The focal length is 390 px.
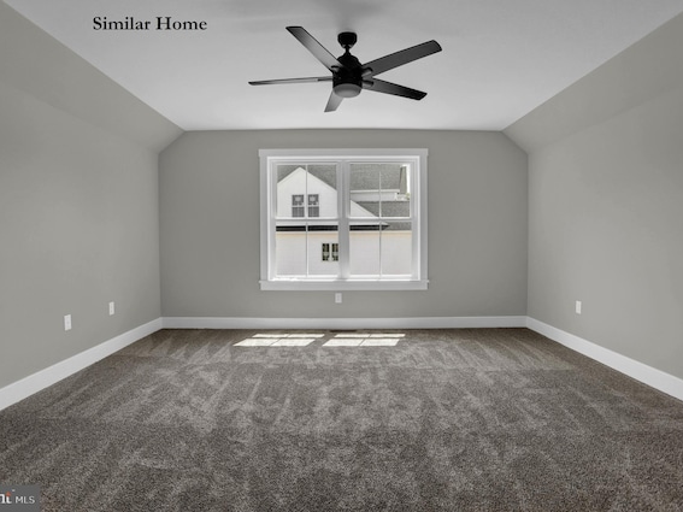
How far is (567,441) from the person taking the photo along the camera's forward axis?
87.5 inches

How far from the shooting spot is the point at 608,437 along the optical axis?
2.26 m

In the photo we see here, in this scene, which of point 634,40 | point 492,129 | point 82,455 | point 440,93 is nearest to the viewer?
point 82,455

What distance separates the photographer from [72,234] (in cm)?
349

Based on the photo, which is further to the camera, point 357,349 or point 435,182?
point 435,182

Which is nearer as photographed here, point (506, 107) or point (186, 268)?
point (506, 107)

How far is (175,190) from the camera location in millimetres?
4961

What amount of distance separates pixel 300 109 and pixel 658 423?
3875mm

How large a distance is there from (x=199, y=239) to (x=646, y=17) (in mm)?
4627

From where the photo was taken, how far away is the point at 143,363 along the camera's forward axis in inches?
145

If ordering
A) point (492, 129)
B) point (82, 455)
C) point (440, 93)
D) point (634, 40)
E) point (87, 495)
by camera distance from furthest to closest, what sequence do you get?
point (492, 129), point (440, 93), point (634, 40), point (82, 455), point (87, 495)

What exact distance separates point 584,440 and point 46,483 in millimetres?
2790

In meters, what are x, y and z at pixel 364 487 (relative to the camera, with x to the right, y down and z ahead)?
(0.11, 1.07, 1.82)

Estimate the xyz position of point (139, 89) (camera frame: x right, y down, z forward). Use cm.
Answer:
(-182, -150, 356)

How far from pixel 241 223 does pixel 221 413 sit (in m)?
2.81

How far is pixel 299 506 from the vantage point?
169 cm

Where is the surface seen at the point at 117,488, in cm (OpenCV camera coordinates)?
(-103, 107, 182)

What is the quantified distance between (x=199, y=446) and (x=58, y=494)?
63 centimetres

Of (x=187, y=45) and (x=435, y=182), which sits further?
(x=435, y=182)

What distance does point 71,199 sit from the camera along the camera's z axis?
11.3 feet

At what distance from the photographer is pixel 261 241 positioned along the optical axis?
4.96 m

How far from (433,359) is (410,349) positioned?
0.36m

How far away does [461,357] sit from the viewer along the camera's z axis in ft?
12.6
